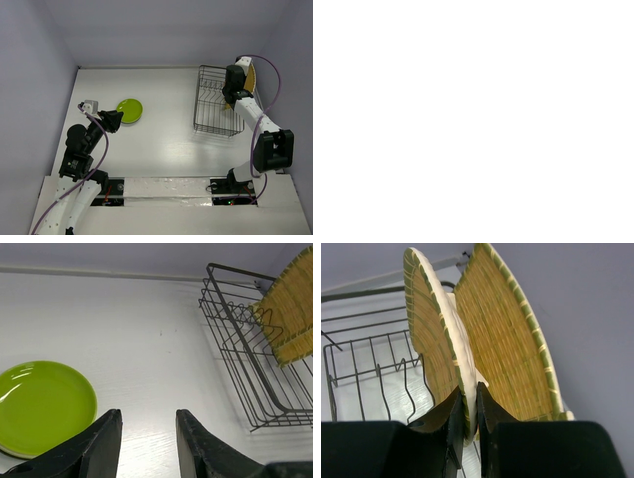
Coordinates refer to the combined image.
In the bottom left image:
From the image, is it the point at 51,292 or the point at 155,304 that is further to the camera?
the point at 155,304

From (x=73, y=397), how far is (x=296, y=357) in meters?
0.49

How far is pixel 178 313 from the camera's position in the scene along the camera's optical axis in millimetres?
707

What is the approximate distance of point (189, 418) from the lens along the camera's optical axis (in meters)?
0.12

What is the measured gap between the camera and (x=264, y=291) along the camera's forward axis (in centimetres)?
95.9

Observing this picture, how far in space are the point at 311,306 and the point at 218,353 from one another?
21.8 cm

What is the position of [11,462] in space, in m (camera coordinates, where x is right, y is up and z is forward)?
(-0.186, -0.132, 0.361)

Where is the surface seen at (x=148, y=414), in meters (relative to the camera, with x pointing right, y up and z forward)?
(-0.014, -0.093, 0.483)

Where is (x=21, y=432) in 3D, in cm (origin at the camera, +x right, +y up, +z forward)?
(-18.3, -9.7, 38.2)

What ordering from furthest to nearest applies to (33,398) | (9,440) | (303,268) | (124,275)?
1. (124,275)
2. (303,268)
3. (33,398)
4. (9,440)

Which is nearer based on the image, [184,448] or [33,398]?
[184,448]

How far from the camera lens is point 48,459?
7.9cm

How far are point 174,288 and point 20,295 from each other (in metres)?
0.38

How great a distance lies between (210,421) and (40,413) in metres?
0.29

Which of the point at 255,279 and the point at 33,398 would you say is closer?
the point at 33,398

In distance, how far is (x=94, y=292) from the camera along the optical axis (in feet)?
2.13

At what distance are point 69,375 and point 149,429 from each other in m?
0.15

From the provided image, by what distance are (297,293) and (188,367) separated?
29.7 cm

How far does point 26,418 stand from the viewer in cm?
39.7

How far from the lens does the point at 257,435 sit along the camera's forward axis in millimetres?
541

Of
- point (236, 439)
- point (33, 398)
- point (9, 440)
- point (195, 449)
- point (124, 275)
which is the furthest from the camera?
point (124, 275)

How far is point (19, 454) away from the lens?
1.166 ft

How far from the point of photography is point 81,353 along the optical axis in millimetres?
521
